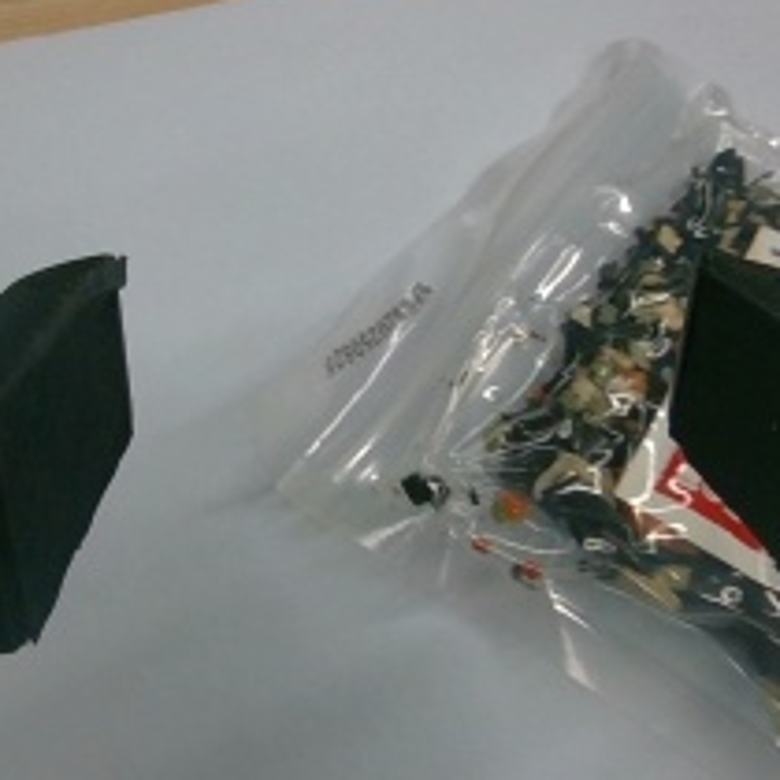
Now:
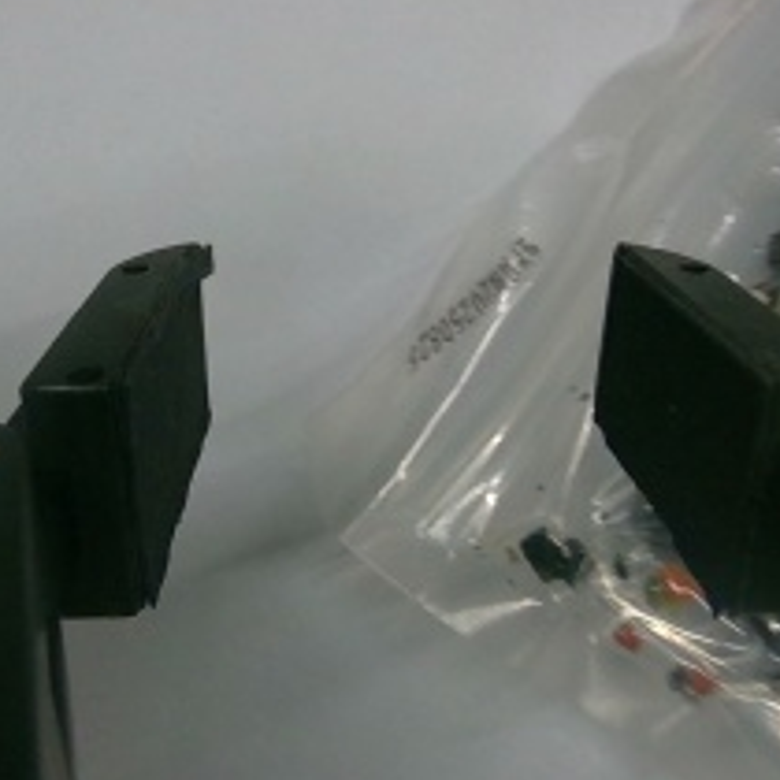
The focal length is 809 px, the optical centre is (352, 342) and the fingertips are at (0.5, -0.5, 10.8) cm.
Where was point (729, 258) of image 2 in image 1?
[569, 285]
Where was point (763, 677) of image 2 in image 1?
[573, 563]
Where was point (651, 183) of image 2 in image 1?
[511, 236]
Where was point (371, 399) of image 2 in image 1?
[303, 397]
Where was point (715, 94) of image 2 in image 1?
[564, 169]
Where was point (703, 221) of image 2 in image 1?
[549, 260]
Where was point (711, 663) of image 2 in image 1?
[535, 556]
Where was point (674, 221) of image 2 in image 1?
[525, 262]
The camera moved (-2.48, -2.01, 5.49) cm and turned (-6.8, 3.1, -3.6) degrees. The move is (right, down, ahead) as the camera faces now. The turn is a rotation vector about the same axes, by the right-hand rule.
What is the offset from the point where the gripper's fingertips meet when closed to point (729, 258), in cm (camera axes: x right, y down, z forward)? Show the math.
In image 1: (569, 285)
Lens distortion: small
Without the rotation = (569, 285) rotated by (6.8, -3.1, 3.6) degrees = (532, 201)
Disparity in x = 532 - 729 = -197 px
Pixels from centre = 532 - 352 = 180 px
Depth = (focal length * move right - pixels from centre * move ahead) / disparity = (809 * (-2.48) - 180 * 5.49) / (-197) = (-2006.32 - 988.2) / (-197) = -2994.52 / (-197) = 15.2 cm
Right of the camera = (x - centre x) * depth / focal length = (729 - 352) * 15.2 / 809 = 7.1 cm
Down from the camera = (y - centre y) * depth / focal length = (258 - 342) * 15.2 / 809 = -1.6 cm
Offset = (right, down, depth) - fingertips = (7.1, -1.6, 15.2) - (0.5, -0.5, 10.8) = (6.6, -1.1, 4.4) cm
Between the fingers? no
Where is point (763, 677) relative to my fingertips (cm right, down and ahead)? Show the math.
In image 1: (573, 563)
Lens distortion: small
Without the rotation = (573, 563) rotated by (6.8, -3.1, 3.6) degrees = (511, 472)
Disparity in x = 511 - 763 = -252 px
Pixels from centre = 511 - 352 = 159 px
Depth = (focal length * move right - pixels from centre * move ahead) / disparity = (809 * (-2.48) - 159 * 5.49) / (-252) = (-2006.32 - 872.91) / (-252) = -2879.23 / (-252) = 11.4 cm
Right of the camera = (x - centre x) * depth / focal length = (763 - 352) * 11.4 / 809 = 5.8 cm
Down from the camera = (y - centre y) * depth / focal length = (677 - 342) * 11.4 / 809 = 4.7 cm
Offset = (right, down, depth) - fingertips = (5.8, 4.7, 11.4) - (0.5, -0.5, 10.8) = (5.3, 5.2, 0.6) cm
Between the fingers? no
